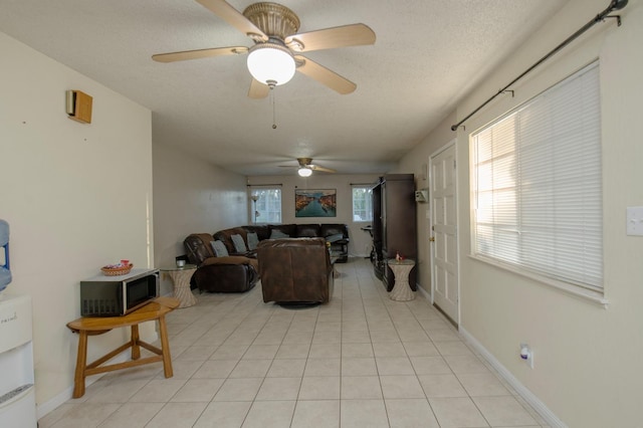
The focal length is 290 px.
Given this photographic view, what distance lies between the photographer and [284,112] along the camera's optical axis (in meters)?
3.17

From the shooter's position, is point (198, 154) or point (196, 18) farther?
point (198, 154)

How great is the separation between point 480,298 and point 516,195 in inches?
40.4

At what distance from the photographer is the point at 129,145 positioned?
2.72 m

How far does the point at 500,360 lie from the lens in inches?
89.5

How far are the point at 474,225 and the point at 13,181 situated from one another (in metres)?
3.48

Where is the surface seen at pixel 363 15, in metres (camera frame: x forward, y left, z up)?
(1.62, -0.23, 1.10)

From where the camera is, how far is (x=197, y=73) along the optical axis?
2281 mm

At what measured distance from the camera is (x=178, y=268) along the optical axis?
4.13 metres

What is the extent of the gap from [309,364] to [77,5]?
9.33 feet

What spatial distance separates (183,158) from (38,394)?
12.9 ft

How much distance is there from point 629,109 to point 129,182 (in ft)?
11.3

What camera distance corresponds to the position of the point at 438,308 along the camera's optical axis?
12.4 feet

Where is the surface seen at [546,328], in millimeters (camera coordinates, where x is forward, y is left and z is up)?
(1761, -1357, -689)

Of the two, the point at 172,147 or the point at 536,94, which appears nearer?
the point at 536,94

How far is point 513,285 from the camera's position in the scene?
2.09 meters

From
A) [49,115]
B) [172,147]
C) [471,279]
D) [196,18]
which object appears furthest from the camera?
[172,147]

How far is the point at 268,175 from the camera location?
327 inches

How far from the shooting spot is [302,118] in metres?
3.39

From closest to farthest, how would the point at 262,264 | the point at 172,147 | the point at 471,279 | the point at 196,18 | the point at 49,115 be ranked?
1. the point at 196,18
2. the point at 49,115
3. the point at 471,279
4. the point at 262,264
5. the point at 172,147

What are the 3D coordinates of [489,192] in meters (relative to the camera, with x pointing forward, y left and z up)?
(2.51, -1.45, 0.19)

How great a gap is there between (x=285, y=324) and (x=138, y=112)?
2771 millimetres

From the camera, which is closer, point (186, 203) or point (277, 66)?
point (277, 66)
